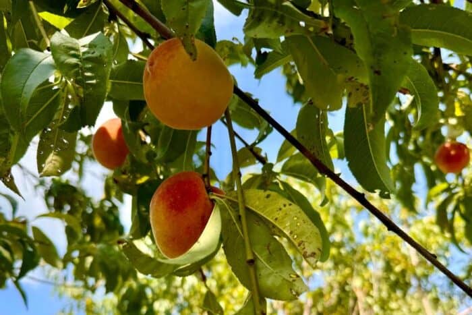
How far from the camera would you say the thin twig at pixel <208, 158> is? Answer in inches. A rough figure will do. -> The range from the camera to the thin twig at pixel <208, 158> is 28in.
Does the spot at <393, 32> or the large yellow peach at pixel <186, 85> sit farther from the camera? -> Comparing the large yellow peach at pixel <186, 85> and the spot at <393, 32>, the more distant object is the large yellow peach at pixel <186, 85>.
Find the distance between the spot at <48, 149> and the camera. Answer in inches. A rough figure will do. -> Relative to the camera, the spot at <48, 149> sits at a depth of 29in.
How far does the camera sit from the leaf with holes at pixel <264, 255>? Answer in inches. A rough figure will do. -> The distance from the camera to the leaf with holes at pixel <264, 255> comes out to 25in.
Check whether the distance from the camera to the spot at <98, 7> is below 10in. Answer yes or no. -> no
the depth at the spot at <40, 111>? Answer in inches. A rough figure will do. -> From the viewpoint of this photo, the spot at <40, 111> is 25in away.
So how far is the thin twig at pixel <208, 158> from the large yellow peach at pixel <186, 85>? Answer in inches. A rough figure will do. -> Straight-line distance, the thin twig at pixel <208, 158> to the large yellow peach at pixel <186, 85>: 4in.
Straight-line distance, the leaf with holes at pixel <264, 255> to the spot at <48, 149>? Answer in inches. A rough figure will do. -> The real-world distance between the leaf with holes at pixel <264, 255> and the spot at <48, 149> is approximately 9in.
